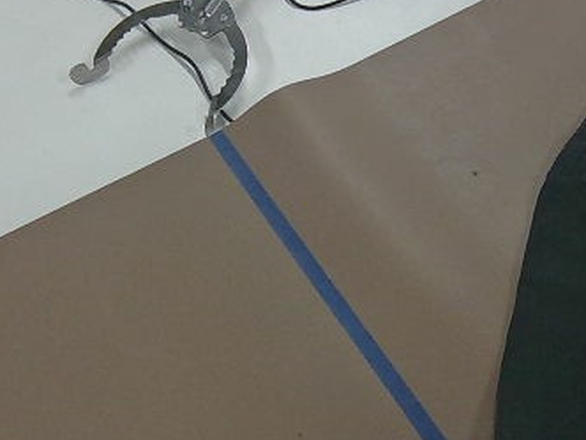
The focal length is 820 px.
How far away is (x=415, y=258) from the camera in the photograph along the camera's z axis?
1.559ft

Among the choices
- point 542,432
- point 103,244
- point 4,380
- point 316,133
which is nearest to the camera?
point 542,432

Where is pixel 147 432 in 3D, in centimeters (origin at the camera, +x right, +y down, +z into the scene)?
(-7.5, 11.0, 42.9)

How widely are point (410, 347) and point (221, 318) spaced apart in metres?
0.11

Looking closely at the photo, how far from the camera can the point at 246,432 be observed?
426 mm

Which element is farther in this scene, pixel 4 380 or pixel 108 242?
pixel 108 242

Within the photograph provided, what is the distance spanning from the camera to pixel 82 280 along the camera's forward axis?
1.567ft

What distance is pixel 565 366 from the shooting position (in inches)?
17.10

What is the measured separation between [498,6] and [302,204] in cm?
21.6

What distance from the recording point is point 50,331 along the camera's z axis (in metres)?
0.46

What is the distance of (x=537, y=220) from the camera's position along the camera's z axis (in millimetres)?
482

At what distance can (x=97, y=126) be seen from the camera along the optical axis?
2.196 feet

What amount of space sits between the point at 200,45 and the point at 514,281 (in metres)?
0.37

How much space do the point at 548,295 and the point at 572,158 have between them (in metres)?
0.09

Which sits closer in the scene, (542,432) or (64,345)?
(542,432)

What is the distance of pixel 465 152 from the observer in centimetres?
51.4

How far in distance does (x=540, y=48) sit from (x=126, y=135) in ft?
1.07

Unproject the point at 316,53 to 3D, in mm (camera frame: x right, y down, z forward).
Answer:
(21, -143, 706)

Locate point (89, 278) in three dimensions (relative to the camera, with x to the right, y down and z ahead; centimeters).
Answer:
(-11.8, 3.4, 47.8)

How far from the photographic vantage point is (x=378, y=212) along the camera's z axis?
493 millimetres

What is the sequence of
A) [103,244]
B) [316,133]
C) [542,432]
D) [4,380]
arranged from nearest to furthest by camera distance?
1. [542,432]
2. [4,380]
3. [103,244]
4. [316,133]

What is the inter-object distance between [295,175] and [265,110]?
5.4 centimetres

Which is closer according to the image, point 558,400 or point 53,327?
point 558,400
